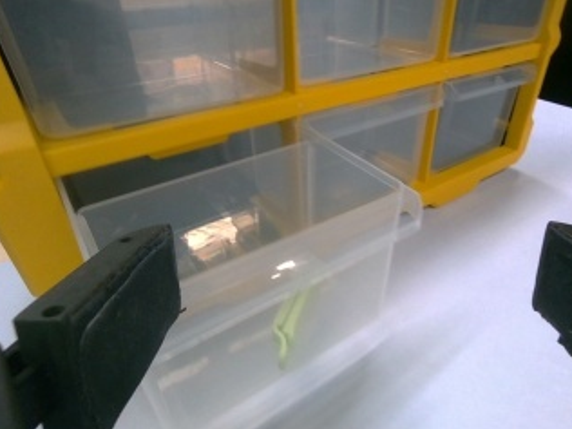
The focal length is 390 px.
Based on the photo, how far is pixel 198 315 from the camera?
0.120 meters

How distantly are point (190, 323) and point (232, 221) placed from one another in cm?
9.0

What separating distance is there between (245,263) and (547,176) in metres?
0.361

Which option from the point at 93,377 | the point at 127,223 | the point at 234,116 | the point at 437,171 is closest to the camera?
the point at 93,377

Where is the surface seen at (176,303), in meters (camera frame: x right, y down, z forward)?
(-0.025, 0.020, 0.093)

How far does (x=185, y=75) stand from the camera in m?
0.182

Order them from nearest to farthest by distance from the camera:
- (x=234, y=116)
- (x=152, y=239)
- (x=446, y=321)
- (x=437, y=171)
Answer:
1. (x=152, y=239)
2. (x=234, y=116)
3. (x=446, y=321)
4. (x=437, y=171)

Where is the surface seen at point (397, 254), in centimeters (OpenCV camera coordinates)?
(8.1, 2.9, 27.9)

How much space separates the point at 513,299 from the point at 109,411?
0.245 metres

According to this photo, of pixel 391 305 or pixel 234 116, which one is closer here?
pixel 234 116

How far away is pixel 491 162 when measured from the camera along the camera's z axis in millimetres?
341

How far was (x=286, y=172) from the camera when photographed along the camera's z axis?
8.14 inches

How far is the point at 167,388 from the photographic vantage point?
150 millimetres

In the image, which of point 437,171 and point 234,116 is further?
point 437,171

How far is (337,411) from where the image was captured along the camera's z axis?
188mm

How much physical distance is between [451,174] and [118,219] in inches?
10.36

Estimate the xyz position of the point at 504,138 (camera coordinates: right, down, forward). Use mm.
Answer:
(210, -73, 362)

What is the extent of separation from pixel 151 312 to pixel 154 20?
5.21 inches

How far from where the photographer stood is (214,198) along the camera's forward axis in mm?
192

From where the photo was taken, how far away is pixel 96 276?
72 millimetres

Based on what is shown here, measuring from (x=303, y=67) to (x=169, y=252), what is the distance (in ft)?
0.501

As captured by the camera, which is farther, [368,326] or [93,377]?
[368,326]

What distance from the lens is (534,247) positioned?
0.917 feet
